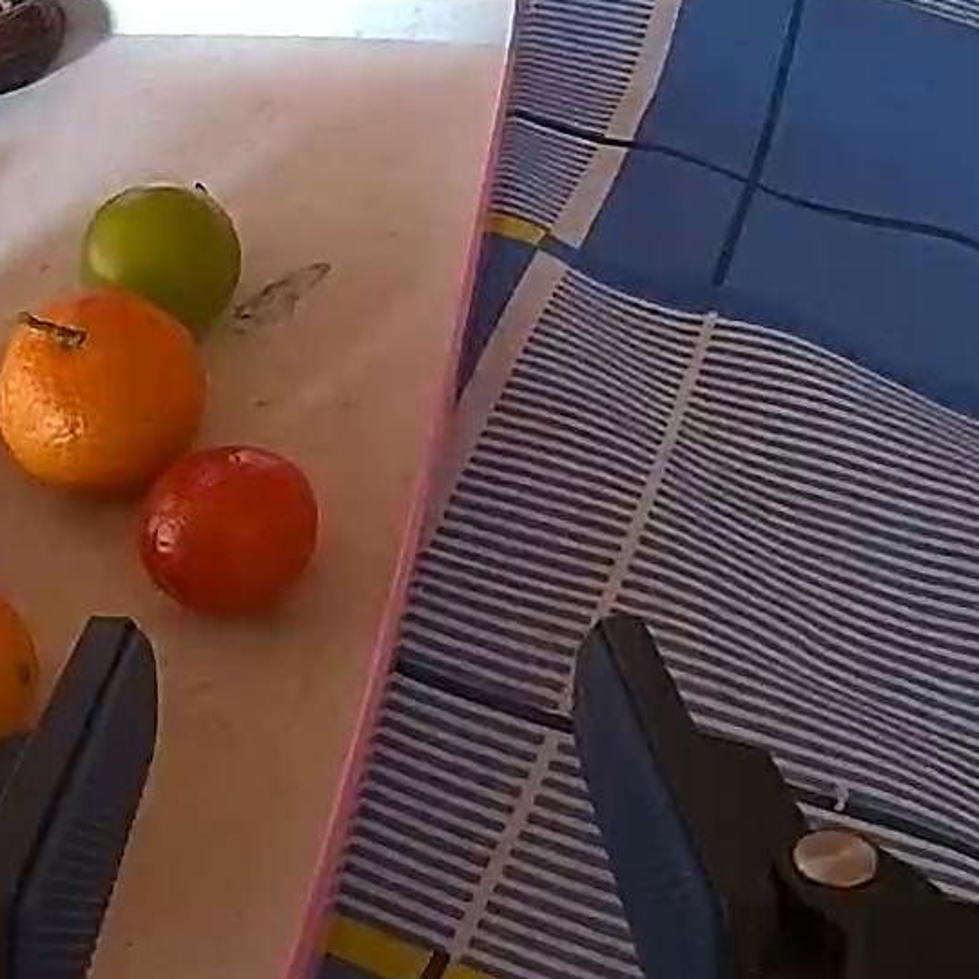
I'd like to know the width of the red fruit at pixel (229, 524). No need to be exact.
3 centimetres
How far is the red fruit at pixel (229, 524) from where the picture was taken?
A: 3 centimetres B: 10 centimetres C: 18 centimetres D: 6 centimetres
C
